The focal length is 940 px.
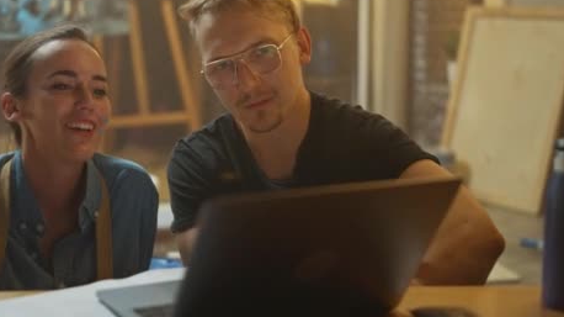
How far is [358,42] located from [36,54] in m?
4.00

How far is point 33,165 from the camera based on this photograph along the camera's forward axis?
1.86 metres

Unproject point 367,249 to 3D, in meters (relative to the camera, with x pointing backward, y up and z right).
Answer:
(-1.07, -0.10, 0.10)

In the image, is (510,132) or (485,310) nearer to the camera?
(485,310)

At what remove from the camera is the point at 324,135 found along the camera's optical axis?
1754 mm

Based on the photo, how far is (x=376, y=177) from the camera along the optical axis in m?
1.73

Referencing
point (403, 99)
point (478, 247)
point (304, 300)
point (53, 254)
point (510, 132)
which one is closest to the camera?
point (304, 300)

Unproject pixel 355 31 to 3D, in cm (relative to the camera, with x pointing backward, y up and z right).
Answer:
(-583, 78, 45)

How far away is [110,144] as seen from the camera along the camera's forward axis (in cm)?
548

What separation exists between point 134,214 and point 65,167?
0.17 meters

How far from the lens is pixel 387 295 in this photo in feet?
3.82

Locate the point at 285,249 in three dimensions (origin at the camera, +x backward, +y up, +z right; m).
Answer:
(-1.00, -0.10, 0.00)

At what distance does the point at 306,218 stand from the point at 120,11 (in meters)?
3.85

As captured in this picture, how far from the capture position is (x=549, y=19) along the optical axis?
4.52 metres

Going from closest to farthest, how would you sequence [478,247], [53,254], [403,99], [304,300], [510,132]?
[304,300] → [478,247] → [53,254] → [510,132] → [403,99]

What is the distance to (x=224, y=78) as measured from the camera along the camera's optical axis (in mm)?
1647

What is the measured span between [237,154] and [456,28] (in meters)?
3.78

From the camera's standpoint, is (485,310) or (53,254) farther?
(53,254)

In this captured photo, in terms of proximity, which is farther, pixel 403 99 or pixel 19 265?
pixel 403 99

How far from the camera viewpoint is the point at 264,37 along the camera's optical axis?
166cm

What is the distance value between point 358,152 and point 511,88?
10.1 ft

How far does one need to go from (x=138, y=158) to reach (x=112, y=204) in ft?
12.4

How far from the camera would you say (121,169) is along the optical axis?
6.21ft
